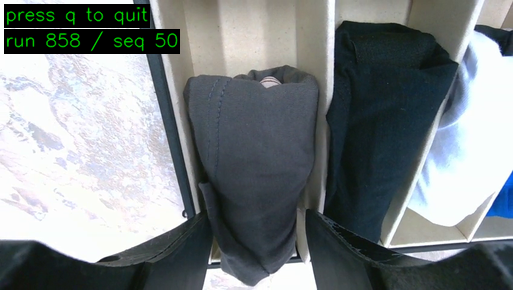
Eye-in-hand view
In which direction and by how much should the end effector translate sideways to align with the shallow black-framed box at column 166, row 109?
left by 3.6 centimetres

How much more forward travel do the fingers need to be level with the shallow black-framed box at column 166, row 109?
around 0.5 centimetres

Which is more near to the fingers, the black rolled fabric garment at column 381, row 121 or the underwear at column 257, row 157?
the underwear

